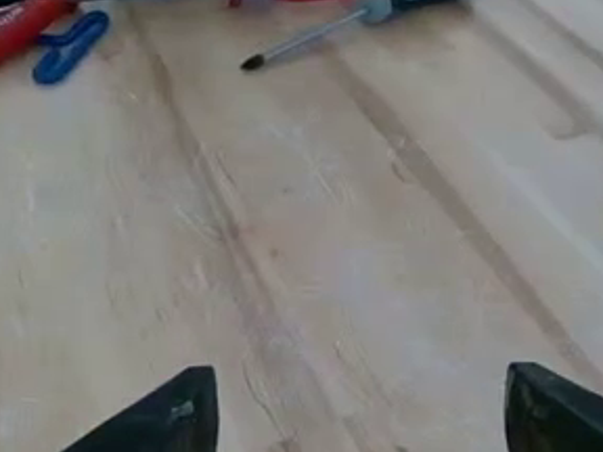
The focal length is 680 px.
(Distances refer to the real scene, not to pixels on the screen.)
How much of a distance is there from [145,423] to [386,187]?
26.8 cm

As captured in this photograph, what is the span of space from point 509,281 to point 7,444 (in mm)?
210

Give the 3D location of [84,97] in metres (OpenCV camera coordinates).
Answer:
(-0.120, -0.070, 0.381)

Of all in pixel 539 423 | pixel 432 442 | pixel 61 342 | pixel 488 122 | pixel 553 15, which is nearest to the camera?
pixel 539 423

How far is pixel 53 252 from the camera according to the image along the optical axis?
0.974 feet

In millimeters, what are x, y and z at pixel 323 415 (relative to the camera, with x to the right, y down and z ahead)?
(8, 69, 245)

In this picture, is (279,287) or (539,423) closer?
(539,423)

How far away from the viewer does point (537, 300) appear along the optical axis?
0.946 feet

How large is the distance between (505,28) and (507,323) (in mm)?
252

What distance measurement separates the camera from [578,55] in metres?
0.438

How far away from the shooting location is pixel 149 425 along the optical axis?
7.9 cm

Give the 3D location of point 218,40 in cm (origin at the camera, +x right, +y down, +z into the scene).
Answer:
(-5.1, -11.3, 42.9)

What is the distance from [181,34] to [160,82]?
5.4 centimetres

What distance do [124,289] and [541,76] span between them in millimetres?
282

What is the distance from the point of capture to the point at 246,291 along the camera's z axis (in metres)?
0.286

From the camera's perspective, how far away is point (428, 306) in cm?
28.3

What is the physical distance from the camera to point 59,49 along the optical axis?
0.408 metres

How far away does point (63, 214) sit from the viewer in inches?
12.34

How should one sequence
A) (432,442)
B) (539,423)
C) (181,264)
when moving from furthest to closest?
(181,264), (432,442), (539,423)

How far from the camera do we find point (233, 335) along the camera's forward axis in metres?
0.268

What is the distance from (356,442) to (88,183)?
0.596 ft

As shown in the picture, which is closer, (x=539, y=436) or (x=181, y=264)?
(x=539, y=436)

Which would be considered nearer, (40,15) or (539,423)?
(539,423)
